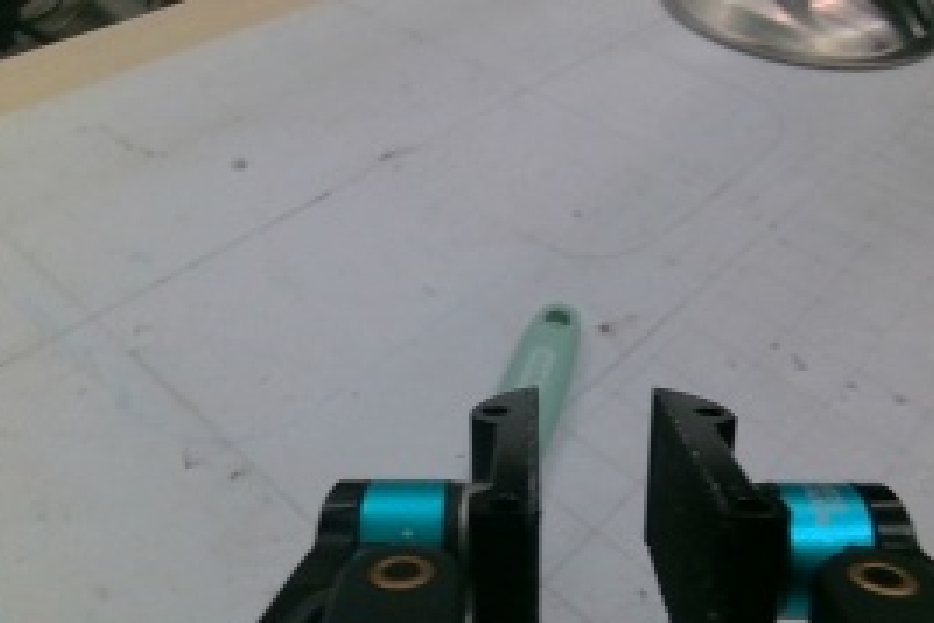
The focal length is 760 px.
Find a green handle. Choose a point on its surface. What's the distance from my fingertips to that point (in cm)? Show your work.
Where the fingertips would meet: at (586, 470), depth: about 11.4 cm
Green handle: at (543, 351), depth: about 22.3 cm
Ahead = object depth - fingertip depth = 22.3 - 11.4 = 10.9 cm
Right of the fingertips: about -0.3 cm
Down from the fingertips: about -2.8 cm
Total distance = sqrt(ahead^2 + right^2 + down^2) = sqrt(10.9^2 + (-0.3)^2 + (-2.8)^2) = 11.3 cm
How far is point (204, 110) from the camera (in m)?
0.309
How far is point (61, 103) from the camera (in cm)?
30.7
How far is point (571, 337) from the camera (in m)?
0.228
